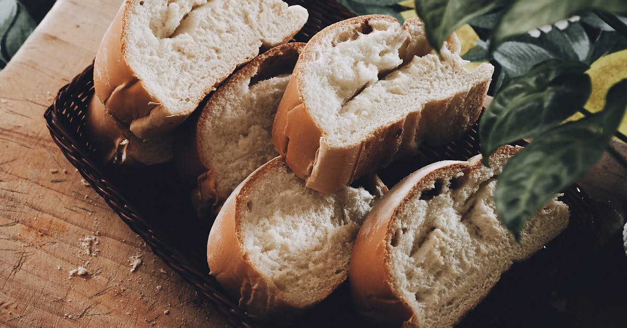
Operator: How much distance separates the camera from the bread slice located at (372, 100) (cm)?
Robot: It's roughly 37.7 centimeters from the lens.
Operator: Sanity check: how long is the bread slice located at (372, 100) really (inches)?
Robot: Roughly 4.7 inches.
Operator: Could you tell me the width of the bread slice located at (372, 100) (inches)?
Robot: Something like 3.0 inches.
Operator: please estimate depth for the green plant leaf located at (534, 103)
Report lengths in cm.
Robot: Estimated at 27.6 centimeters.
